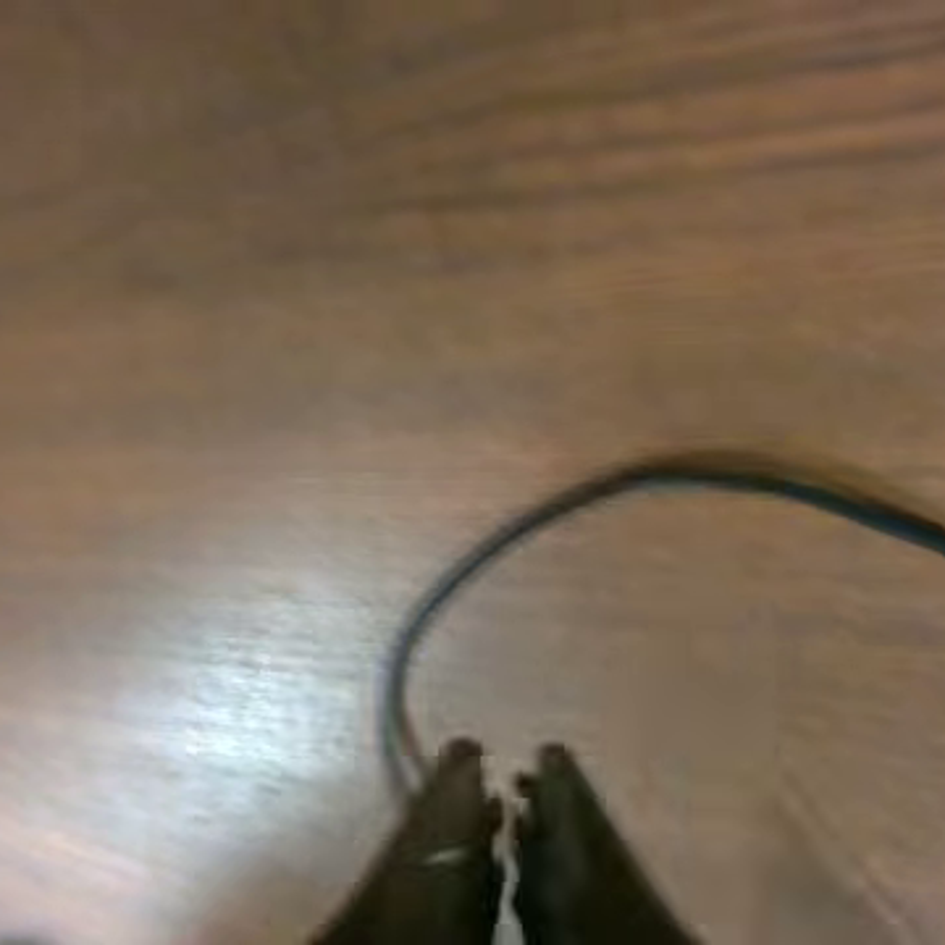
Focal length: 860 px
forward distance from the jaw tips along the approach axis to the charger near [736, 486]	12cm
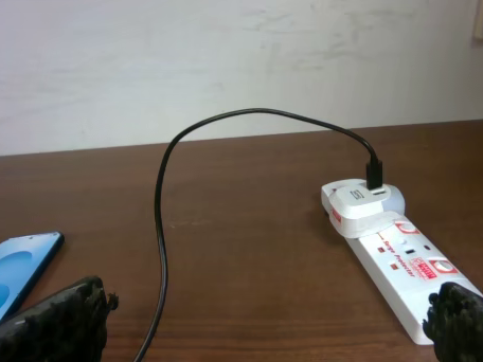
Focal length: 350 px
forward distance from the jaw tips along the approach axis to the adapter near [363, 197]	21cm
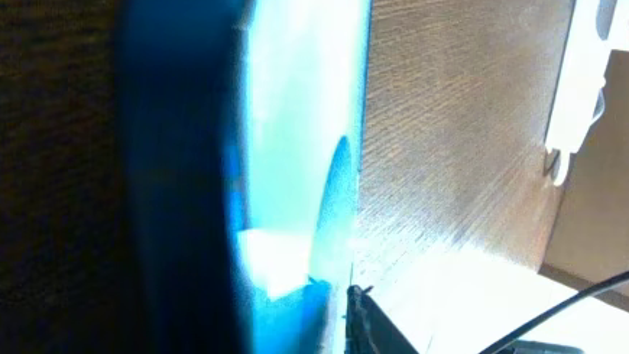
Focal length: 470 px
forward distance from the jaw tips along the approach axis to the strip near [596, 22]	26cm
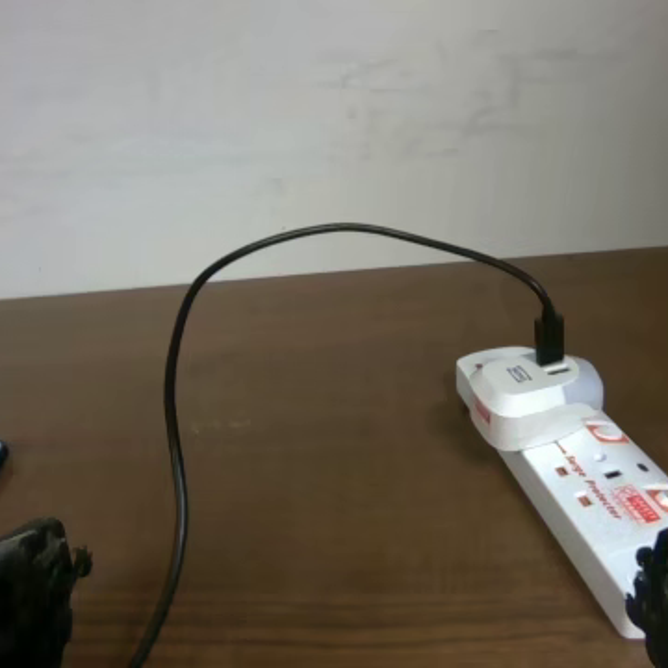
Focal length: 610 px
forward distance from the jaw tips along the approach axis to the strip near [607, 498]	16cm
